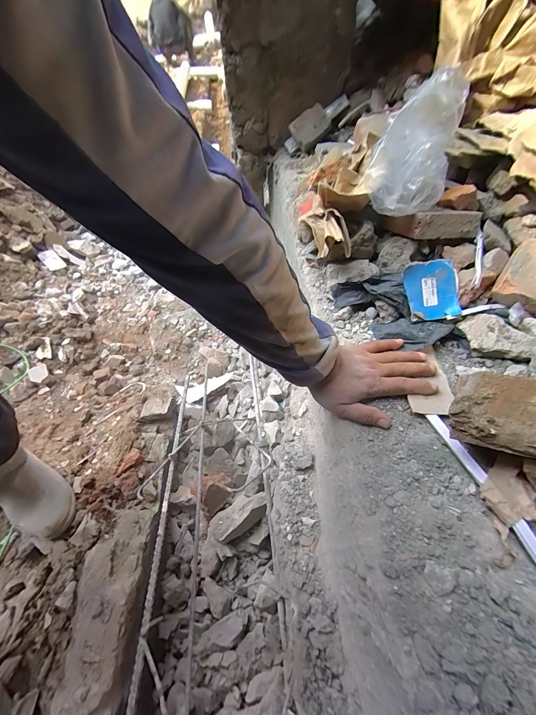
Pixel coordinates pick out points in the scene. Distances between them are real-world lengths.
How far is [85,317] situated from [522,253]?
1518 millimetres

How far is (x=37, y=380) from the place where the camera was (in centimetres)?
112.7

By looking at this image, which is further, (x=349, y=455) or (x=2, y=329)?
(x=2, y=329)

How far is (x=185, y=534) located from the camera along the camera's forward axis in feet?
2.564

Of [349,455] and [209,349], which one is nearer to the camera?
[349,455]

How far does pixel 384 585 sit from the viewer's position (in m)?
0.283

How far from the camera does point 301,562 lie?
0.501 m

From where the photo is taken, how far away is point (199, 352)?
1265 mm

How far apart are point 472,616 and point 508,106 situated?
2.410 feet

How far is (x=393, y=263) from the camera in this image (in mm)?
477

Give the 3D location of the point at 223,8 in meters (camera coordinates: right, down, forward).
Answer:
(-0.095, -0.745, 0.619)

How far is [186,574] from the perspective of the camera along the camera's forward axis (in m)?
0.732

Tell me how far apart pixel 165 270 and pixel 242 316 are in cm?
8.0

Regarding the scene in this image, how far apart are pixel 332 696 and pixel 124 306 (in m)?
1.501

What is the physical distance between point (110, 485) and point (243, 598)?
437 millimetres

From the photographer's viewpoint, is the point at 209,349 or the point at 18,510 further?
the point at 209,349

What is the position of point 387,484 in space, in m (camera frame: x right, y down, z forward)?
(0.136, 0.145, 0.329)

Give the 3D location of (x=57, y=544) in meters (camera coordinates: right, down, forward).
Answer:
(-0.478, 0.425, 0.660)

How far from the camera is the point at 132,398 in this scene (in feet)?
3.548

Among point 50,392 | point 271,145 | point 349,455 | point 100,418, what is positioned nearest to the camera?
point 349,455

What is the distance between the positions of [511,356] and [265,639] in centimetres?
75.4

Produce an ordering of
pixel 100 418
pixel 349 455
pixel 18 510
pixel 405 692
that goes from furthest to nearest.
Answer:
pixel 100 418 → pixel 18 510 → pixel 349 455 → pixel 405 692

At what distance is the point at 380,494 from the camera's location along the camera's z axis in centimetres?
32.5
